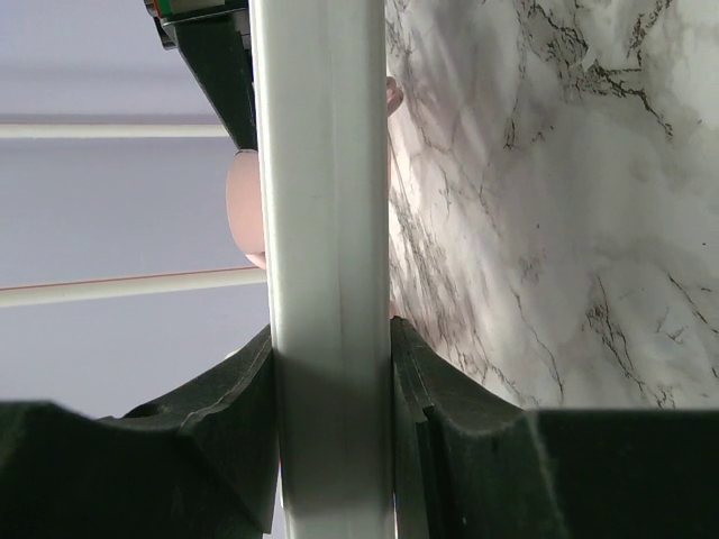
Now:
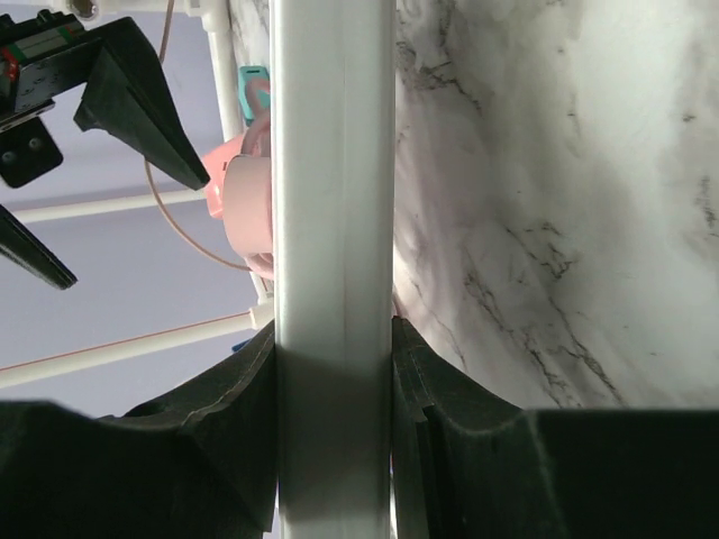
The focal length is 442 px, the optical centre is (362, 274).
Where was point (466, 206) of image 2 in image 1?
[615, 236]
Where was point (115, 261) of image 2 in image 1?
[166, 188]
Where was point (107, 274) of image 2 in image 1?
[158, 200]
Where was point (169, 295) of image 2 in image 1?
[215, 231]
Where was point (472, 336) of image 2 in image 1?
[582, 369]
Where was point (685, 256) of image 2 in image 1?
out of view
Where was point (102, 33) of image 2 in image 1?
out of view
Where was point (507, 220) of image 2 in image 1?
[673, 269]
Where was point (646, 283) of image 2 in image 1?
out of view
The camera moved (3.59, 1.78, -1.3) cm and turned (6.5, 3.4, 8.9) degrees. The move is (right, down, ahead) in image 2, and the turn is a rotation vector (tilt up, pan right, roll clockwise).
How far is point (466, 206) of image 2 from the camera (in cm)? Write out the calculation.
Match in image 1: (615, 236)
Lens distortion: small
Without the rotation = (615, 236) rotated by (-6.5, -3.4, -8.9) degrees = (575, 251)
Disparity in x = 575 − 466 = 109 px
Pixels from centre = 575 − 362 = 213 px
Depth = (focal length × move right − pixels from centre × move ahead) ÷ disparity = (442 × 3.59 − 213 × (-1.3)) ÷ 109 = (1586.78 − (-276.9)) ÷ 109 = 1863.68 ÷ 109 = 17.1 cm
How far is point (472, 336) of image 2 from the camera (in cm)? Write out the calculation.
Match in image 1: (582, 369)
Lens distortion: small
Without the rotation = (582, 369) rotated by (-6.5, -3.4, -8.9) degrees = (571, 386)
Disparity in x = 571 − 472 = 99 px
Pixels from centre = 571 − 362 = 209 px
Depth = (focal length × move right − pixels from centre × move ahead) ÷ disparity = (442 × 3.59 − 209 × (-1.3)) ÷ 99 = (1586.78 − (-271.7)) ÷ 99 = 1858.48 ÷ 99 = 18.8 cm
